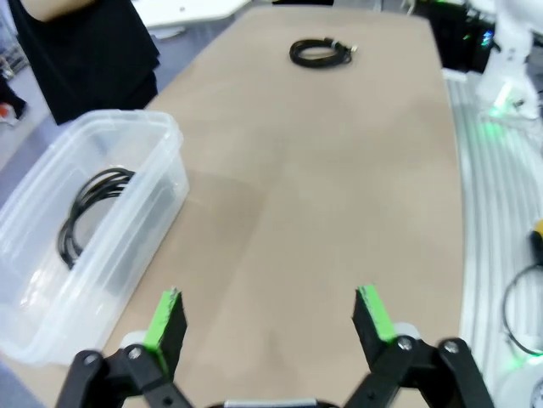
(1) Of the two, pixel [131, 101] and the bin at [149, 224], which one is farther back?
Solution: pixel [131, 101]
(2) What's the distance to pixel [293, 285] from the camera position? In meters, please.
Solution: 0.327
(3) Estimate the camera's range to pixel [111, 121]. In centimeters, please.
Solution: 39.5
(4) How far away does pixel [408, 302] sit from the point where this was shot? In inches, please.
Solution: 11.7
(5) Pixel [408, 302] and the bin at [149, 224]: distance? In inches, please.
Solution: 12.0
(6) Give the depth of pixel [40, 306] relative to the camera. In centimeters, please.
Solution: 32.9
